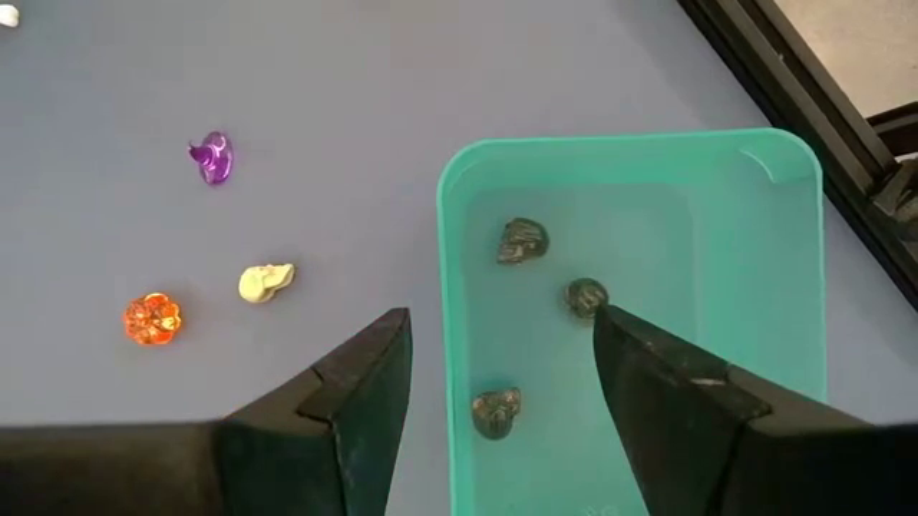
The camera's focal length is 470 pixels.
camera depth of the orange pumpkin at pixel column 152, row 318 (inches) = 8.3
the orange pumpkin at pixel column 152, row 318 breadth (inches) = 1.0
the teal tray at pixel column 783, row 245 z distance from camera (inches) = 6.3
